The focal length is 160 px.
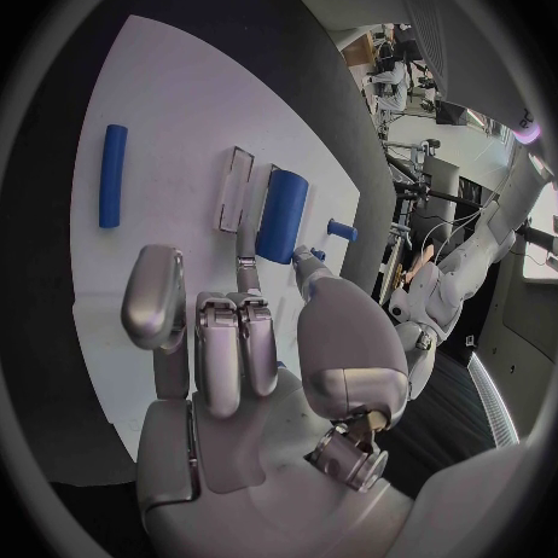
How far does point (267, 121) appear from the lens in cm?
12.6

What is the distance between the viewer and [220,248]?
13.9 cm

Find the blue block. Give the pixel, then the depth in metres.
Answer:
(283,215), 0.123 metres

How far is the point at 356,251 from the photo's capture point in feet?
1.24

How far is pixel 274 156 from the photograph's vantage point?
0.472 feet

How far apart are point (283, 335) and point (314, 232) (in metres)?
0.13

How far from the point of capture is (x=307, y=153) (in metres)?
0.17

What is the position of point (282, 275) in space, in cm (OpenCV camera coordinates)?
(0.4, -0.3, 20.5)

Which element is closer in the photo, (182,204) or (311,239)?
(182,204)

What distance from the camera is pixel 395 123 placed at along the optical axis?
78.38 inches

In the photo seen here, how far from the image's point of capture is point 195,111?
3.36 inches

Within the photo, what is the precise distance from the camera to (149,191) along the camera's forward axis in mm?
84

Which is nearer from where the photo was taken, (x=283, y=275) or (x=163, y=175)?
(x=163, y=175)

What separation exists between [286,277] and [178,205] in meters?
0.15

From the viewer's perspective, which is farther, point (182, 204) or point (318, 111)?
point (318, 111)

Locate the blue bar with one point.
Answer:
(110,173)

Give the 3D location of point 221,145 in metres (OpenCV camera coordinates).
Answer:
(-0.046, -0.086, 0.108)

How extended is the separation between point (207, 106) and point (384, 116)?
3.34 metres

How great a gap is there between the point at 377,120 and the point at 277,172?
299.9 cm
